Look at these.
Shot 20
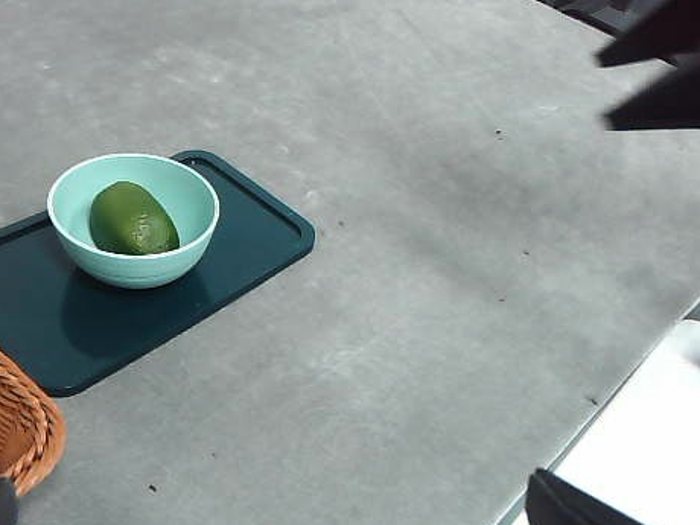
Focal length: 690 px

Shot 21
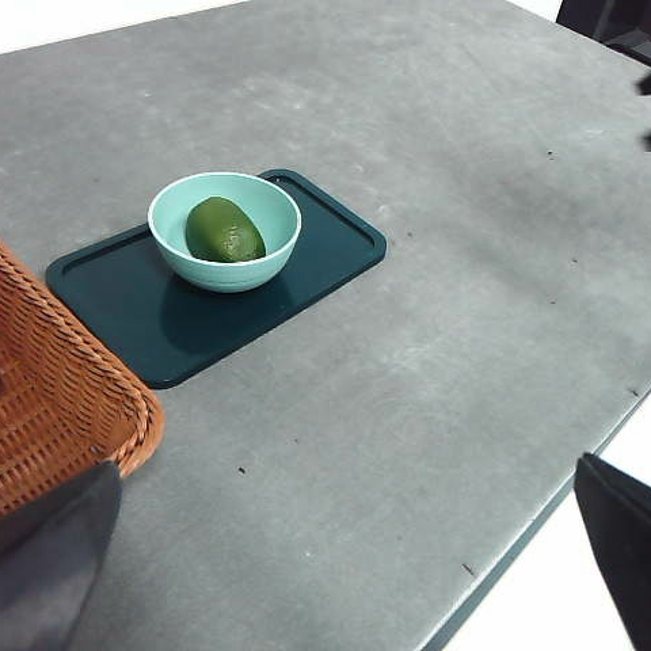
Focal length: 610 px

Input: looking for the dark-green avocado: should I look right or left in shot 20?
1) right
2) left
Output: 2
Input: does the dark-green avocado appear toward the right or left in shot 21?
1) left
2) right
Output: 1
